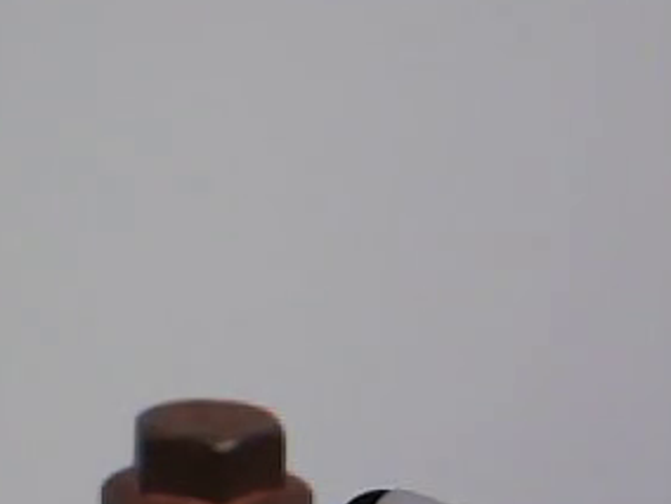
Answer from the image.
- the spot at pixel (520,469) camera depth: 59.4 cm
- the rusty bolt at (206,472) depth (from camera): 10.4 cm
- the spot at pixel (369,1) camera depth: 57.5 cm
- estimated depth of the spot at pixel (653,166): 56.7 cm
